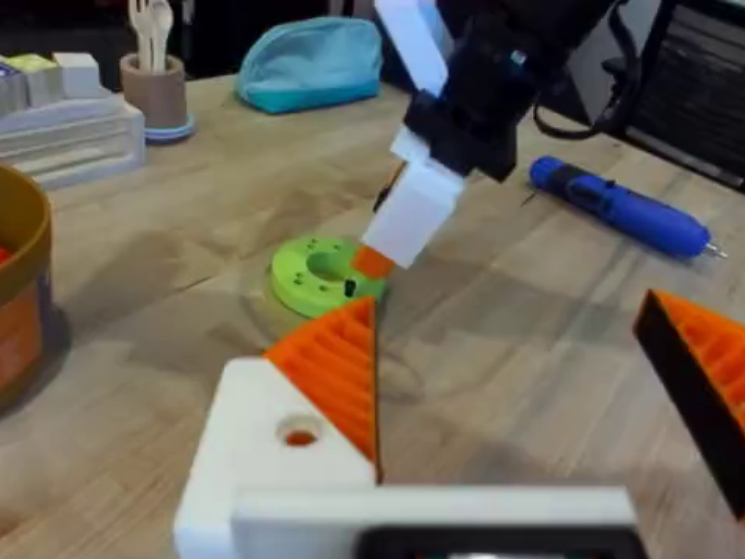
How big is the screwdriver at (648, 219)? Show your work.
Actual size ≈ 23.7 cm
Opposite edges: (535, 163), (723, 257)
Size in the image = √((723 − 535)² + (257 − 163)²) = 210 px
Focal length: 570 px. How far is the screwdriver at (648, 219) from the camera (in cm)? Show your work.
Distance = focal length × actual size / size in the image = 570 × 23.7 / 210 = 64.3 cm
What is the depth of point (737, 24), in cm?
142.8
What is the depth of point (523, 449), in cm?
36.4
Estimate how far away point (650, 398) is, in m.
0.430
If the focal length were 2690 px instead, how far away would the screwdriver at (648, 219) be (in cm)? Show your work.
Distance = focal length × actual size / size in the image = 2690 × 23.7 / 210 = 303.6 cm
